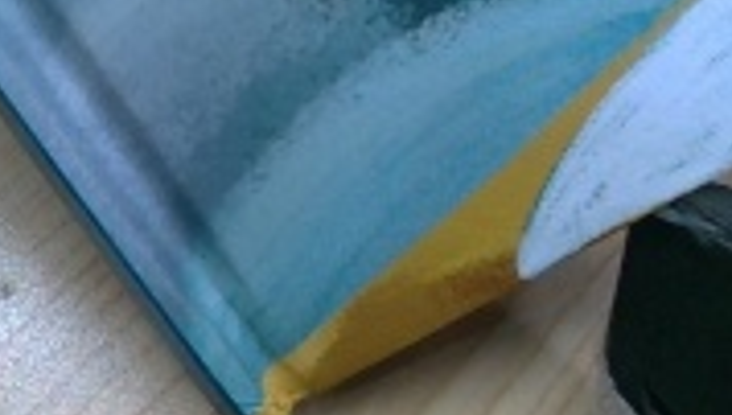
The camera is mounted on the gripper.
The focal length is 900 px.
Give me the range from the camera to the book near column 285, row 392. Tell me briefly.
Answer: 9.5 cm or so.
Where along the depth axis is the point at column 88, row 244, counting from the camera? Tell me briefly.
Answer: Maybe 10.2 cm.
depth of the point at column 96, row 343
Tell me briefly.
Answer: 9.8 cm.
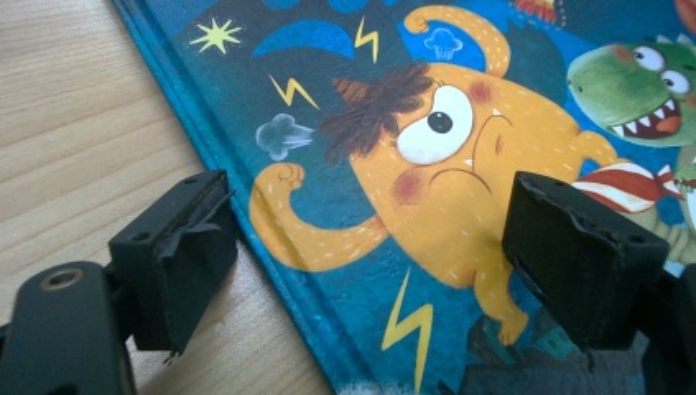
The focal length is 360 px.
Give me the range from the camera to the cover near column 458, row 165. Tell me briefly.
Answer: 10.9 cm or so.
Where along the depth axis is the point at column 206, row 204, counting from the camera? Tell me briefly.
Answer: Maybe 7.8 cm.
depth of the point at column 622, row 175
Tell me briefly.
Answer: 11.4 cm.
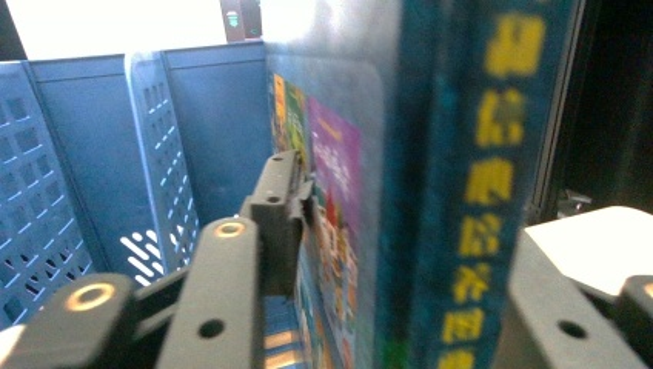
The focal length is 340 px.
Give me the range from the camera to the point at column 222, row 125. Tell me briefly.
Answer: 25.7 cm or so.
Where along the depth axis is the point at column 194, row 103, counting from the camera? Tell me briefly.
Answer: Maybe 24.7 cm.
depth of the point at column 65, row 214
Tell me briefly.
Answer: 23.2 cm.
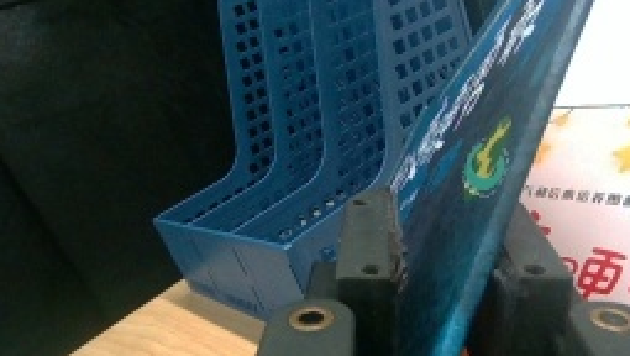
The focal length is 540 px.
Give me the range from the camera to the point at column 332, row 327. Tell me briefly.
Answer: 7.1 cm or so.
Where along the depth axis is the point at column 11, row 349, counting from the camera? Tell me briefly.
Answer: Maybe 119.6 cm.
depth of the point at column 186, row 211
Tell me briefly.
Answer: 59.9 cm.
